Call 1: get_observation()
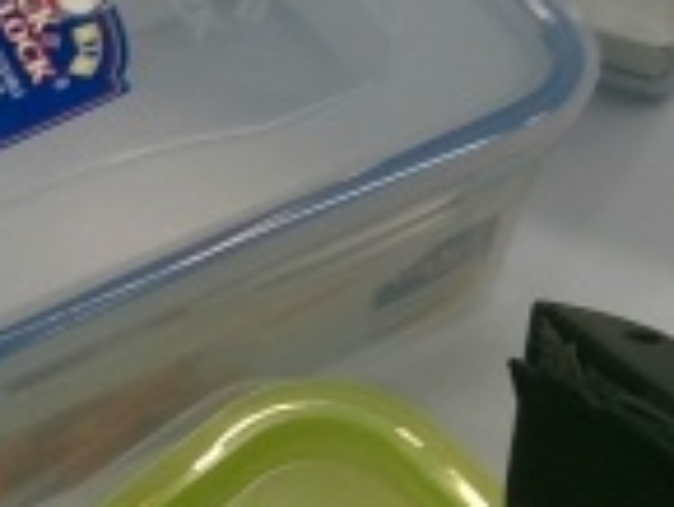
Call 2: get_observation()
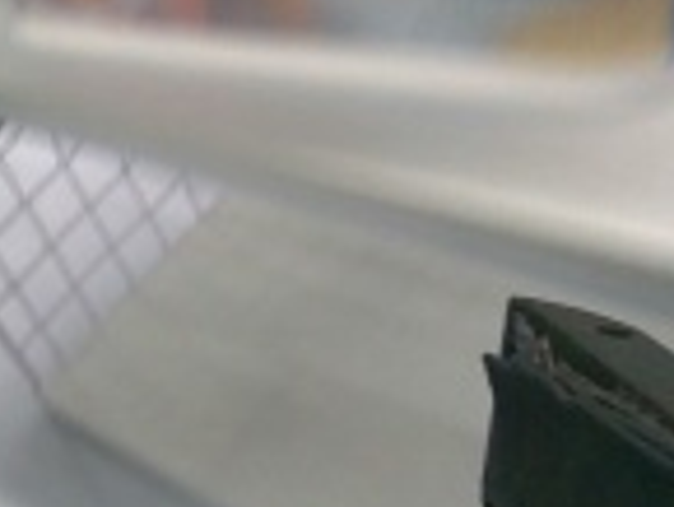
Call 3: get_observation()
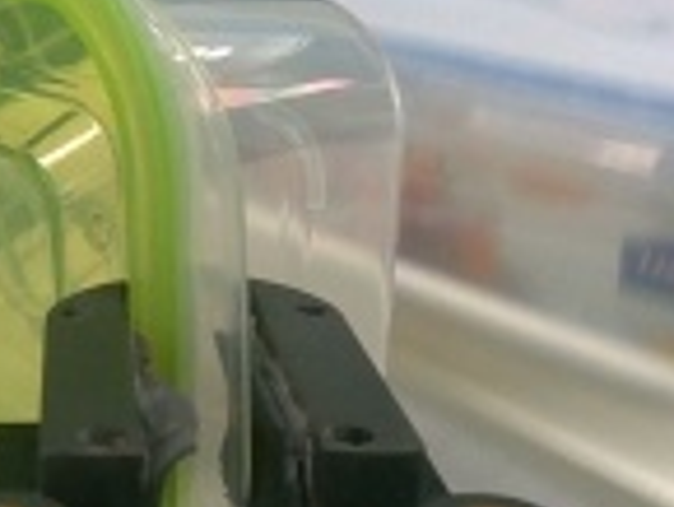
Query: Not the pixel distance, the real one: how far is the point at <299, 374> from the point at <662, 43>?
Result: 14.3 cm
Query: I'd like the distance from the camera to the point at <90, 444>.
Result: 7.4 cm
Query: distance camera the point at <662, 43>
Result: 20.7 cm
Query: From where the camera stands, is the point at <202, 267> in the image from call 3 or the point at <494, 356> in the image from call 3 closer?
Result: the point at <202, 267> in the image from call 3
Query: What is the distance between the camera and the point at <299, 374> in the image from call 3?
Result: 8.7 cm
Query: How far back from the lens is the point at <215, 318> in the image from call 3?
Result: 9.3 cm
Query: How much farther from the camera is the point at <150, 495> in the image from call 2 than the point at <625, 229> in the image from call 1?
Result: 14.0 cm
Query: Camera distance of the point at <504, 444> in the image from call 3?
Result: 22.9 cm
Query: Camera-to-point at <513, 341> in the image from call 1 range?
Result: 23.4 cm
